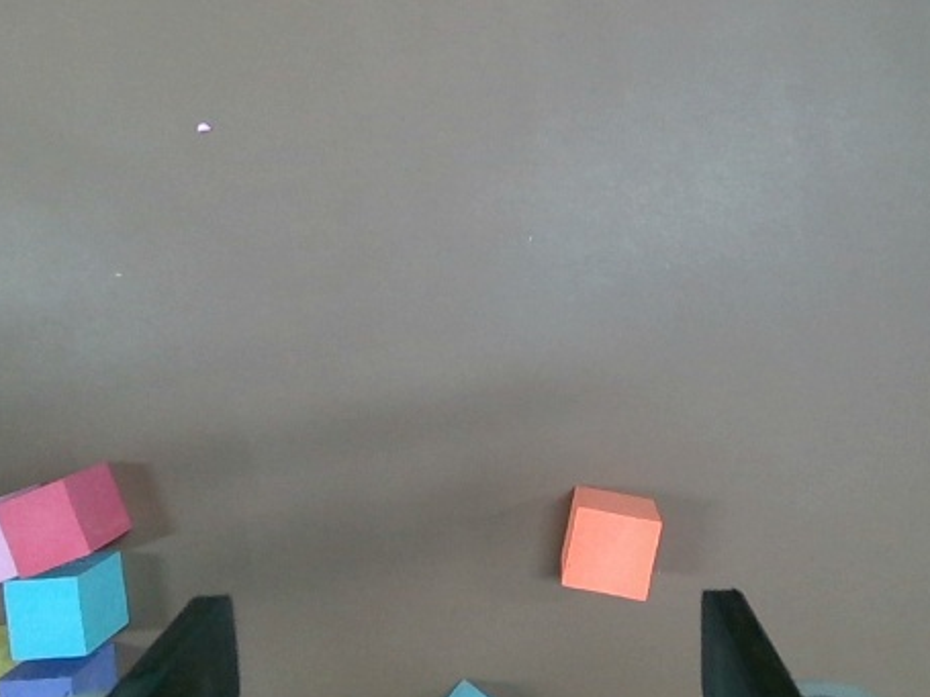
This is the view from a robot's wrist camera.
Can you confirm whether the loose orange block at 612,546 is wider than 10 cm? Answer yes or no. no
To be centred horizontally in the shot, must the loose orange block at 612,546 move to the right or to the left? left
